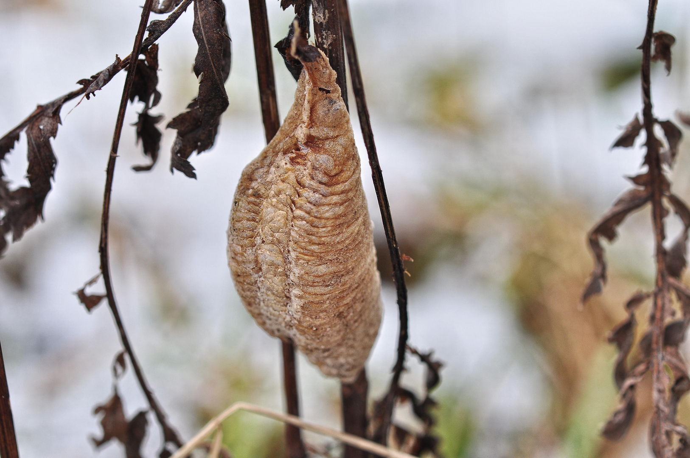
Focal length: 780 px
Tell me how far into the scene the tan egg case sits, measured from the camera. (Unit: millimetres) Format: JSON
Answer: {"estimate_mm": 79}
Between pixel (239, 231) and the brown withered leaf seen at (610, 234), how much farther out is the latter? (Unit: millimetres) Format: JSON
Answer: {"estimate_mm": 28}
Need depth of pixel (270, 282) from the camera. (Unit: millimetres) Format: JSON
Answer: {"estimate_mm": 83}
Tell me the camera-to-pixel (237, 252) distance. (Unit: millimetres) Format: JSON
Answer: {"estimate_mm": 84}
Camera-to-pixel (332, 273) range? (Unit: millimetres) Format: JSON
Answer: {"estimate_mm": 81}
